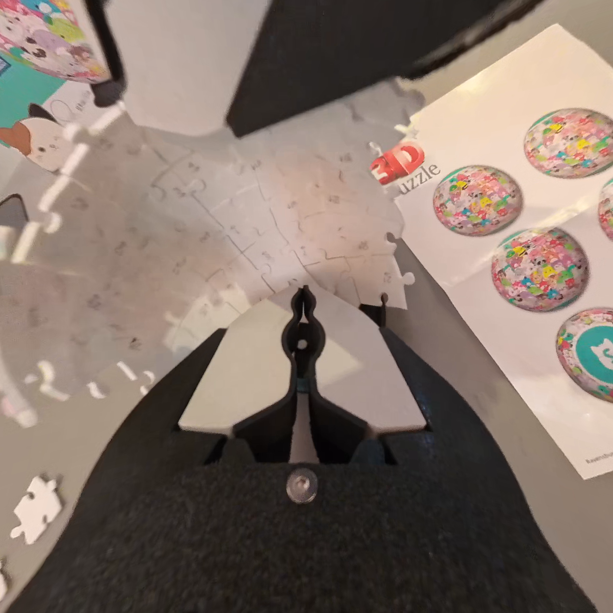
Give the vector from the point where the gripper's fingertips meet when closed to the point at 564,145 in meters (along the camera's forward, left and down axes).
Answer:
(0.001, -0.146, -0.080)

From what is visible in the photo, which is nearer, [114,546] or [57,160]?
[114,546]

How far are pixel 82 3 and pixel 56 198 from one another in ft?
0.137

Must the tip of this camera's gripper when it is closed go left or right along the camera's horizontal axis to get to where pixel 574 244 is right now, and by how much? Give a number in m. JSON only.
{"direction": "right", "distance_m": 0.142}

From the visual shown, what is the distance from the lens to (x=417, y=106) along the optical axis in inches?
2.73

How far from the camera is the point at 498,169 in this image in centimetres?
14.9

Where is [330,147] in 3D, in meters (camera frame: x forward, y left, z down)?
(0.097, -0.009, -0.060)

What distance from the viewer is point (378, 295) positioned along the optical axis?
0.429ft

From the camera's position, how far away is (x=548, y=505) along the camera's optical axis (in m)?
0.120

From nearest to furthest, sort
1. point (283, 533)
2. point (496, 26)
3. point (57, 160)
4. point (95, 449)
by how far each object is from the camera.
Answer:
1. point (496, 26)
2. point (283, 533)
3. point (95, 449)
4. point (57, 160)

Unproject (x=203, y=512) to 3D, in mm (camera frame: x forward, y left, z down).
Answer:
(45, 18, 36)

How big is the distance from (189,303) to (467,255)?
15.0cm

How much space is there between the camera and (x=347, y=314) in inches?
4.04

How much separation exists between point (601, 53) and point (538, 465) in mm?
232

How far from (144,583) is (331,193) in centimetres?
11.8

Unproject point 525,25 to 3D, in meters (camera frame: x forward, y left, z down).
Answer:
(0.160, -0.136, -0.175)

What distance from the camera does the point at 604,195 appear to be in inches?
5.28

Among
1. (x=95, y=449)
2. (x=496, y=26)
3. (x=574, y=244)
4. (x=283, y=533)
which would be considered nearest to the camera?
(x=496, y=26)

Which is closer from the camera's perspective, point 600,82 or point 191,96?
point 191,96

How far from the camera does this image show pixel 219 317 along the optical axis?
5.40 inches

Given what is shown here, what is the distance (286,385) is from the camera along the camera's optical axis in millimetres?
74

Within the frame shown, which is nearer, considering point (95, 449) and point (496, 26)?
point (496, 26)

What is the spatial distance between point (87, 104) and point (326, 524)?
0.945 feet

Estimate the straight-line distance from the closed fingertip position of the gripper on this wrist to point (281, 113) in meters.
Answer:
0.111

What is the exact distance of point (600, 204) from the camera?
134 millimetres

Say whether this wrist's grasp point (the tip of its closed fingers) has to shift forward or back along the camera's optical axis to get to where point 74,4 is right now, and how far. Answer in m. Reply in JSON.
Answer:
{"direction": "back", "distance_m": 0.093}

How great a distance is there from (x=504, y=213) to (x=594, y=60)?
0.107 m
